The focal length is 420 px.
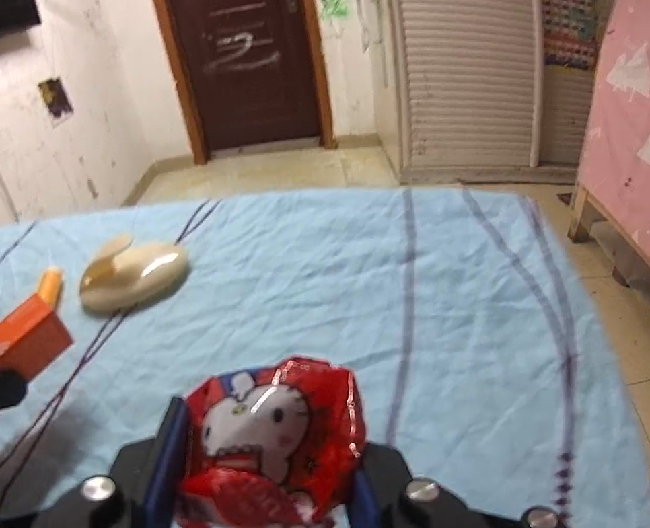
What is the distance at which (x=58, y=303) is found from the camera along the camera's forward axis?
0.798 feet

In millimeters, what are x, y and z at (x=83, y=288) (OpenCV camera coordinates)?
(-156, 13, 237)

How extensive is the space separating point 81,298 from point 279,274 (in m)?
0.130

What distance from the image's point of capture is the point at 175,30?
2070 millimetres

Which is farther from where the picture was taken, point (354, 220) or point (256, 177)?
point (256, 177)

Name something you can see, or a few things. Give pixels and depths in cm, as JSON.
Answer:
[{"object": "white cartoon cat", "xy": [275, 441], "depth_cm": 9.1}]

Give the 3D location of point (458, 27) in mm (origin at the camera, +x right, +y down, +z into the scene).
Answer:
(632, -1067, 1579)

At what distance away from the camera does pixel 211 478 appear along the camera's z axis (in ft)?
0.267

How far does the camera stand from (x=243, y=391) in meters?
0.100

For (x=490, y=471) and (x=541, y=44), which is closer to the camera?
(x=490, y=471)

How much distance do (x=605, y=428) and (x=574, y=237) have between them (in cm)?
170.2

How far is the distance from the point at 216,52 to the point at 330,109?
30.06 inches

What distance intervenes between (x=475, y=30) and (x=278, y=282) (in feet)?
6.141

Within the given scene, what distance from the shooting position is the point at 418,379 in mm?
177

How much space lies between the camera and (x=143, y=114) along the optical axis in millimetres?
2318

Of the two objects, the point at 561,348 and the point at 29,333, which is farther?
the point at 561,348

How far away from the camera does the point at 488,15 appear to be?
1533mm

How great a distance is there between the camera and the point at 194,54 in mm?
2184
